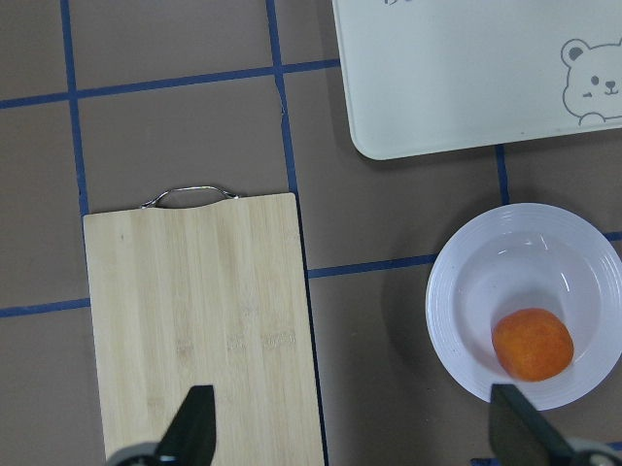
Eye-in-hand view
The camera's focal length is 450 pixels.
Let's figure out how wide the orange is.

About 7.3 cm

I'd like the distance from the camera to the orange.

About 44.8 cm

